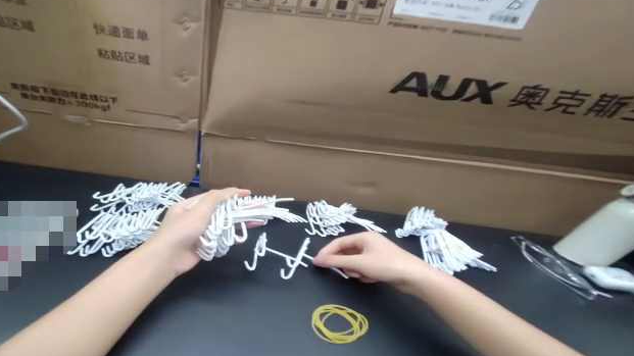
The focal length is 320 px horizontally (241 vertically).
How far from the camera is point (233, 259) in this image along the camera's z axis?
1.137 feet

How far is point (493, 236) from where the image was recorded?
1.876 feet

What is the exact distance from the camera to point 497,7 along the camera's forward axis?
40.6 centimetres

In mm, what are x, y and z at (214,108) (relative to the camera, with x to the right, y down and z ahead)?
(-145, -128, 446)

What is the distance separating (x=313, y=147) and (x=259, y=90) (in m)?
0.130

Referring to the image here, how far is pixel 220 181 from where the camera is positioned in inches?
20.62

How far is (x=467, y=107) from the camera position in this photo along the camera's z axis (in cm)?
46.4

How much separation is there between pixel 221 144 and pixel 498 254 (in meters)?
0.490

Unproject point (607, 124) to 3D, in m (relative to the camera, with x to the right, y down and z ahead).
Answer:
(0.366, -0.087, 0.499)

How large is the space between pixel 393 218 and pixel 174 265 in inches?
15.14

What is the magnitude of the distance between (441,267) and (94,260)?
0.410 m

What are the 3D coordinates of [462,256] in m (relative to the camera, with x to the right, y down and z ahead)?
(0.172, 0.130, 0.414)

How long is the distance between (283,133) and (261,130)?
0.032 meters

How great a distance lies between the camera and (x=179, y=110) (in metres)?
0.444

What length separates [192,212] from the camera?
10.85 inches

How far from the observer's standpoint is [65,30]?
37.0 centimetres

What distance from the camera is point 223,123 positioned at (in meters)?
0.457
